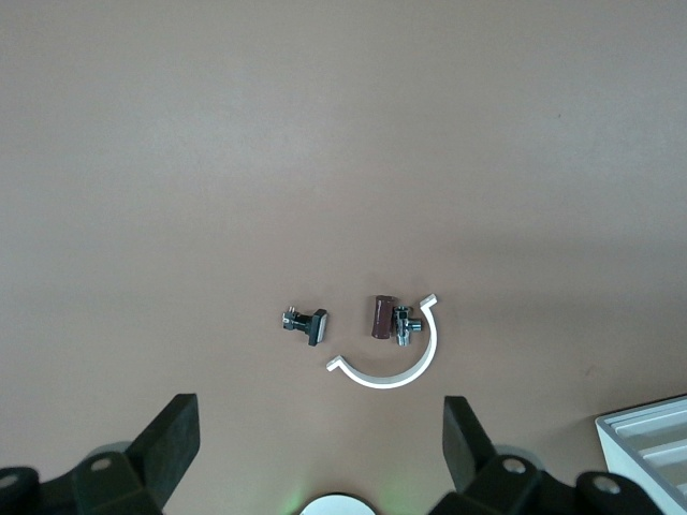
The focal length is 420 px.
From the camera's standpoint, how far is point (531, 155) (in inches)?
22.94

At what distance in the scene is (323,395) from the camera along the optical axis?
673 millimetres

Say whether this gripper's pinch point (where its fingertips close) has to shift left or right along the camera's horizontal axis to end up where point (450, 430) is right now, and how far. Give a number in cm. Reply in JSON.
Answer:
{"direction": "right", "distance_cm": 4.6}

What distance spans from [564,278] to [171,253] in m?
0.597

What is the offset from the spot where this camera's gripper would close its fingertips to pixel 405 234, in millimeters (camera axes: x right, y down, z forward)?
(96, -103, 451)

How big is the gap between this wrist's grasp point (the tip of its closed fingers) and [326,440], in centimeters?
57.5

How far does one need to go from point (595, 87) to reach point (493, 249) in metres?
0.256

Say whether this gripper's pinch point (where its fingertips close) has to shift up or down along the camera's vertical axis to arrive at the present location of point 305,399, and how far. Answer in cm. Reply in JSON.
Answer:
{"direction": "down", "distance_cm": 16.2}

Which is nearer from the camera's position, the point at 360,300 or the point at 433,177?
the point at 433,177

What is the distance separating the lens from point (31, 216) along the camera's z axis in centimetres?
64.6

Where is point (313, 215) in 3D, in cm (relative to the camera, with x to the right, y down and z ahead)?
(-4.9, -7.0, 61.9)

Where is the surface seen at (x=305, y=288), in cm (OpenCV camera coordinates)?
(-6.4, 4.0, 64.1)

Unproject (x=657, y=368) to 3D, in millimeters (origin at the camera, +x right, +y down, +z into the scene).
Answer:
(476, 163, 632)

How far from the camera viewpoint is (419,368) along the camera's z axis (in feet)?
2.083

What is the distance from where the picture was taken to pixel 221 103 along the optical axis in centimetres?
59.6

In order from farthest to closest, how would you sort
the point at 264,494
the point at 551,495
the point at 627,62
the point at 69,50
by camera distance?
the point at 264,494 > the point at 69,50 > the point at 627,62 > the point at 551,495

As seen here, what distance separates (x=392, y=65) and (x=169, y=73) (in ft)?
1.045

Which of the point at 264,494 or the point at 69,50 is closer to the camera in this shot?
the point at 69,50

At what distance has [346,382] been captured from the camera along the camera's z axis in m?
0.667

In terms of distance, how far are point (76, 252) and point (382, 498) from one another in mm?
644

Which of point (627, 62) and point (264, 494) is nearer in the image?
point (627, 62)

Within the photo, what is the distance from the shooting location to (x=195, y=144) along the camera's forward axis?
0.610m

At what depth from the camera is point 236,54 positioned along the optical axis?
58.2 centimetres

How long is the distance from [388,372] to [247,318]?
0.239m

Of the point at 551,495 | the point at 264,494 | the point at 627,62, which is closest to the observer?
the point at 551,495

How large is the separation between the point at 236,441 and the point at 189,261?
1.034 feet

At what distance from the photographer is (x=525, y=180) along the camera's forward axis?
590 millimetres
